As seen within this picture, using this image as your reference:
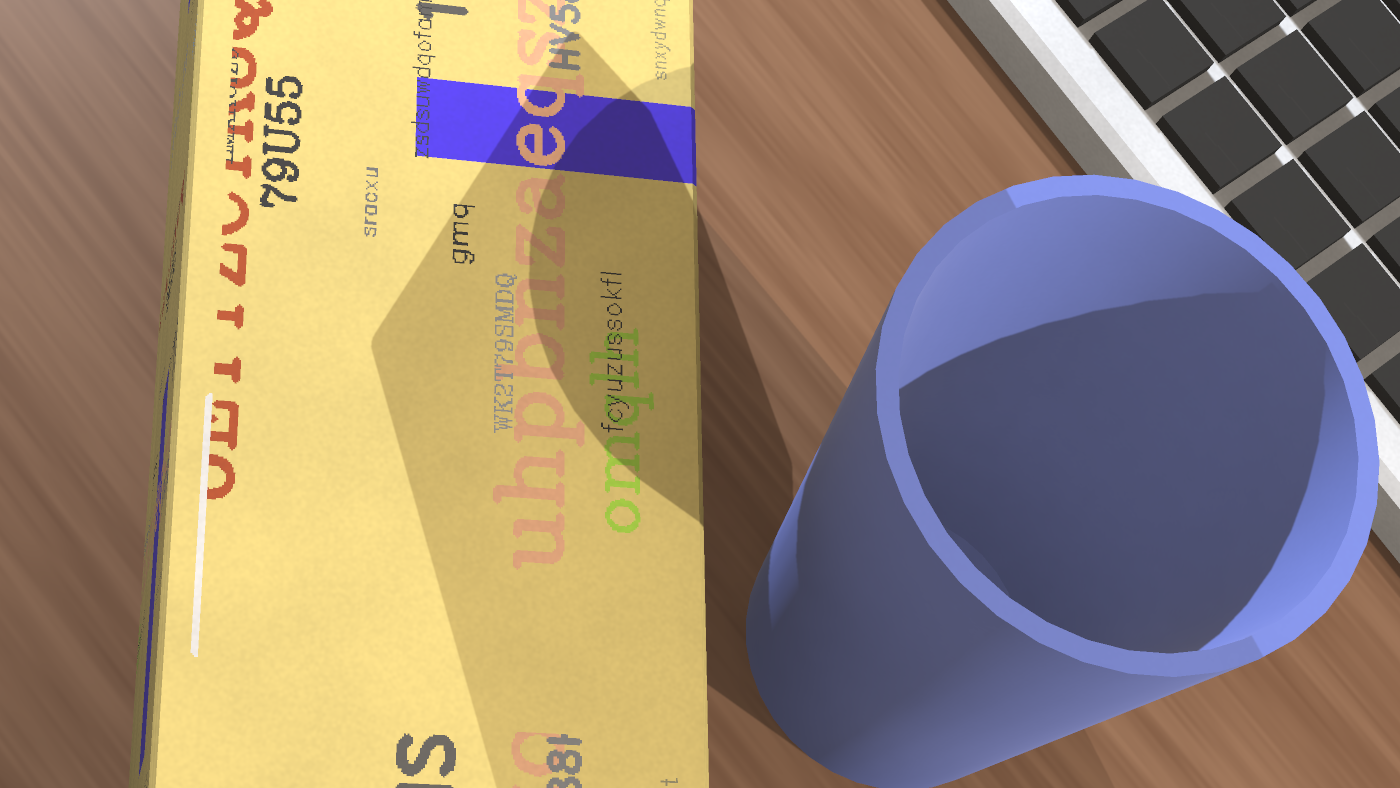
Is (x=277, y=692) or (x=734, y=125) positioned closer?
(x=277, y=692)

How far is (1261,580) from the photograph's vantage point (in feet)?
1.170

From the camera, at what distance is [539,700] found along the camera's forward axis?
1.123ft

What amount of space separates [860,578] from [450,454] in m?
0.057

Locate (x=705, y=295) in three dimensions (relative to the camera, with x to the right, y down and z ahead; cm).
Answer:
(0.1, -1.6, 44.2)

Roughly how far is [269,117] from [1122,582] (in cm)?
14.4

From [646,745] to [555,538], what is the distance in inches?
1.19

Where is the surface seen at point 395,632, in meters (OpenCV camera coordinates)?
(-0.039, 0.031, 0.341)

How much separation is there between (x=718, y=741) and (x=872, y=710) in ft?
0.135

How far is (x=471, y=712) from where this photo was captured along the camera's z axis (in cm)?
33.9

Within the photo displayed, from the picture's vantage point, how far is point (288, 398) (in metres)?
0.350

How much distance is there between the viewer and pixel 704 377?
17.18 inches

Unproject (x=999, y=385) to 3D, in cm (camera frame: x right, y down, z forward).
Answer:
(4.5, -0.1, 39.5)

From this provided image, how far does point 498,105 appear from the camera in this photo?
37.4 cm

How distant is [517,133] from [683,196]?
0.025 meters

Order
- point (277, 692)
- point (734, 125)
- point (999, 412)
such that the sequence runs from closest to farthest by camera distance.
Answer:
1. point (277, 692)
2. point (999, 412)
3. point (734, 125)

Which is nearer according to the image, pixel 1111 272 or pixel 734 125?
pixel 1111 272

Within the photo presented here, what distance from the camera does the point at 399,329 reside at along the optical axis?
1.172 ft

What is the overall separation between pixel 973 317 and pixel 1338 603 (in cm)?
11.4

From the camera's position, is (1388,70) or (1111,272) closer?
(1111,272)

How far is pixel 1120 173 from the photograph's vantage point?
0.461m

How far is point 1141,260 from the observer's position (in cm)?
36.2

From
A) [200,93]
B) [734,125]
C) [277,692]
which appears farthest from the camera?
[734,125]
